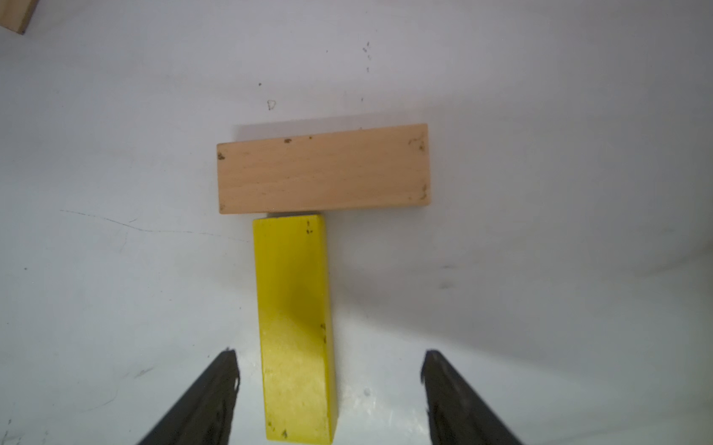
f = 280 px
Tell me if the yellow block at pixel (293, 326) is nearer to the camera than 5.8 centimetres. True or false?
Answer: false
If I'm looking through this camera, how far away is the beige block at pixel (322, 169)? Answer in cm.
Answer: approximately 11 centimetres
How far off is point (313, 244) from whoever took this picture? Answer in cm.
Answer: approximately 12 centimetres
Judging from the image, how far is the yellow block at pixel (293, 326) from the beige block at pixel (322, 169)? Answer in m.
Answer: approximately 0.06 metres
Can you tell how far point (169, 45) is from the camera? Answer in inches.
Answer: approximately 5 inches
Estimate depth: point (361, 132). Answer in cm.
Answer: approximately 11 centimetres
